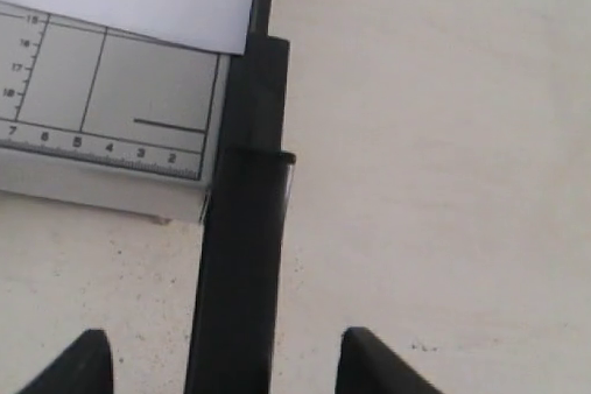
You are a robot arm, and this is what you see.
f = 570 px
How far is the paper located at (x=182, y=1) from the end effector fingertips? Roughly is fine. Spell it out. -> Fourteen centimetres.
